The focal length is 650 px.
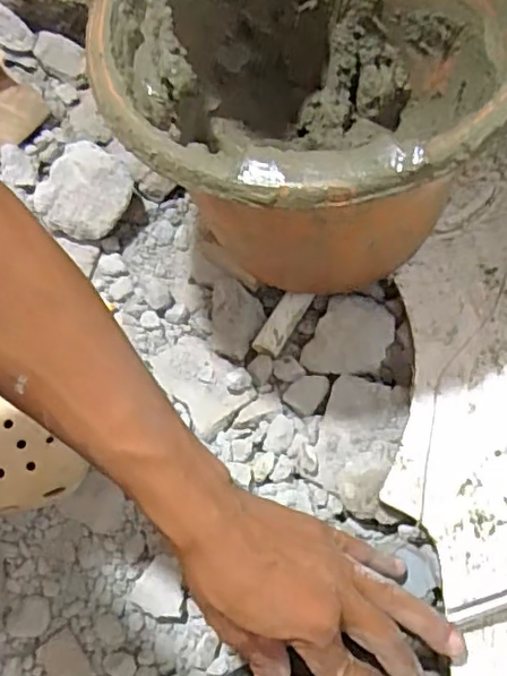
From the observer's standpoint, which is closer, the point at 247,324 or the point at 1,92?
the point at 247,324

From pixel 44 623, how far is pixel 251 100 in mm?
451

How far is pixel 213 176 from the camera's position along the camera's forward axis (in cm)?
34.0

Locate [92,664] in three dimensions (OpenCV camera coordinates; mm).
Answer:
(-118, 238, 456)

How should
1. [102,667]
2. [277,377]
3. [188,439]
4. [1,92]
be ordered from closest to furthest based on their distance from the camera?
[188,439], [102,667], [277,377], [1,92]

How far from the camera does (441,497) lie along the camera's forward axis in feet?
1.438

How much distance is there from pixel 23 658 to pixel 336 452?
0.279 m

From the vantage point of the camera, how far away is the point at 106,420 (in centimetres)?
32.0

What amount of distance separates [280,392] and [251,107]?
9.54 inches

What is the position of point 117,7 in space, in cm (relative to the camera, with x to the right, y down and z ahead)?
(-8.4, -20.2, 40.5)

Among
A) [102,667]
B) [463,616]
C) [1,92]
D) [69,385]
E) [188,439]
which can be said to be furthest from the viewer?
[1,92]

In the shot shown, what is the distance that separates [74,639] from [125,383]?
0.254 metres

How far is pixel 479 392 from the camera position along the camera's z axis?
0.471m

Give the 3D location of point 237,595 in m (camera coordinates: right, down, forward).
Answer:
(-0.009, 0.138, 0.340)

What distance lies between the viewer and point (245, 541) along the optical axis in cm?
34.6

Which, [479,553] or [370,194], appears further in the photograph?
[479,553]

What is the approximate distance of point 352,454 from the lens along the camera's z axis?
1.571 feet

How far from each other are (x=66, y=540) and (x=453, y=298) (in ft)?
1.167

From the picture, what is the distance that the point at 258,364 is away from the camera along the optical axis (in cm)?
54.0

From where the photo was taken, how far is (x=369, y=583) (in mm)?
376

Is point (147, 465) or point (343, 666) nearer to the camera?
point (147, 465)

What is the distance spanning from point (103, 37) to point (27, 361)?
0.680 feet

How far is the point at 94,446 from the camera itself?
0.324m
